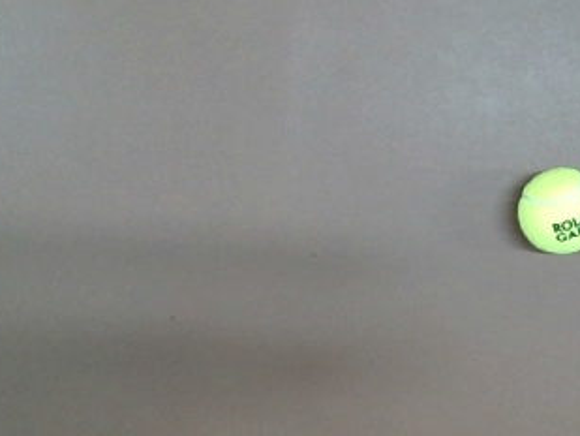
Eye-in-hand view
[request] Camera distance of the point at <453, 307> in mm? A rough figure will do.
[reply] ~614 mm
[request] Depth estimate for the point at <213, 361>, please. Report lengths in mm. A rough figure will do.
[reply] ~654 mm
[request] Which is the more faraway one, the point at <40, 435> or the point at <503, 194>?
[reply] the point at <40, 435>
